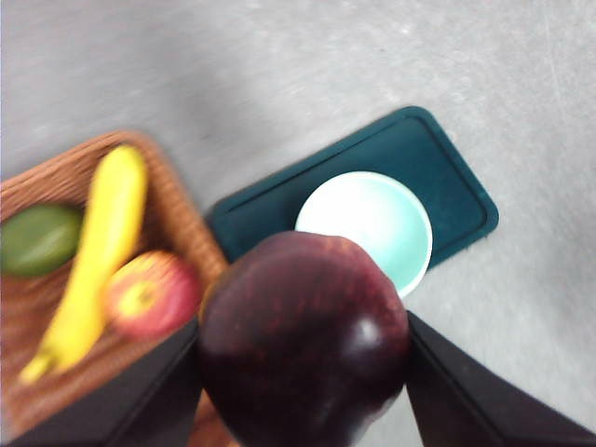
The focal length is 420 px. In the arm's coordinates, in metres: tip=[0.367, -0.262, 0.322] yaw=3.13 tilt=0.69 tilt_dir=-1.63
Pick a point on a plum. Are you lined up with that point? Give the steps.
Plum: at (304, 351)
Where the gripper would land if lowered vertically: (308, 325)
Offset right in the picture ≈ -0.002 m
Offset up in the picture ≈ -0.009 m
Picture right, in the arm's axes = (cos(yaw), sin(yaw)) = (cos(3.13), sin(3.13)) = (-1.000, 0.012)
Picture up, in the arm's axes = (-sin(yaw), cos(yaw)) = (-0.012, -1.000)
Move = offset right * picture right + offset up * picture up = -0.002 * (-1.000, 0.012) + (-0.009) * (-0.012, -1.000) = (0.002, 0.009) m
Target = tip + move = (0.367, -0.262) + (0.002, 0.009) = (0.369, -0.253) m
Distance to move = sqrt(0.002^2 + 0.009^2) = 0.009 m
Lined up (within 0.02 m)? 0.009 < 0.02, so yes
